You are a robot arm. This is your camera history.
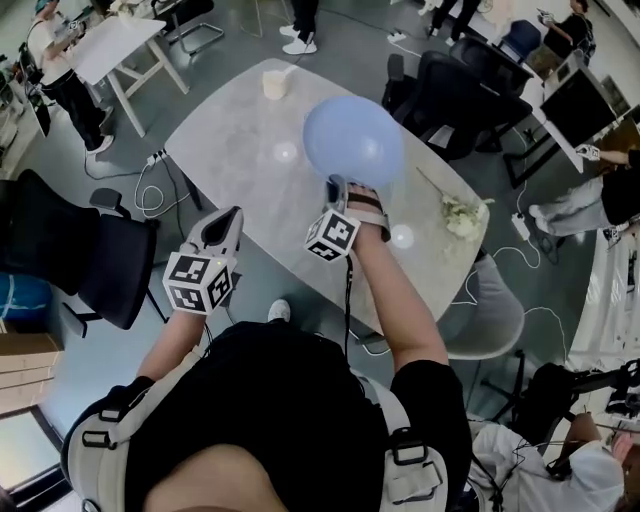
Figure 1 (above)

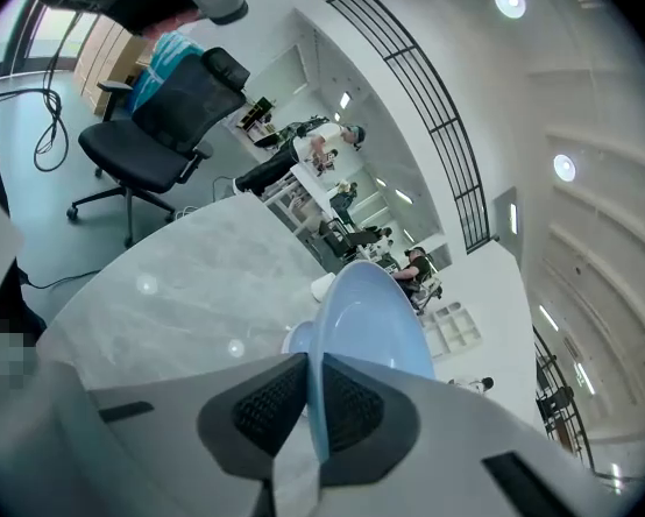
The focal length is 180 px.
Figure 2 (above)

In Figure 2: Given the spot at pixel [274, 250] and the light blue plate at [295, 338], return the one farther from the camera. the spot at pixel [274, 250]
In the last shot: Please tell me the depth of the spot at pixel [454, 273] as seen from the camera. 3.58 metres
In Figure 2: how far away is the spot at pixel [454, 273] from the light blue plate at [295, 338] 4.49 metres
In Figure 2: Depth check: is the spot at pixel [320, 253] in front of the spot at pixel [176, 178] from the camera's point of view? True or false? false
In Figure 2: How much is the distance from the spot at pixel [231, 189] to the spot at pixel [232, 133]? 2.30 metres
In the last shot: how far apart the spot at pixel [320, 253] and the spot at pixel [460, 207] 3.33 metres
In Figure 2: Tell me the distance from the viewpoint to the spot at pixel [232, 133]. 2.96 metres
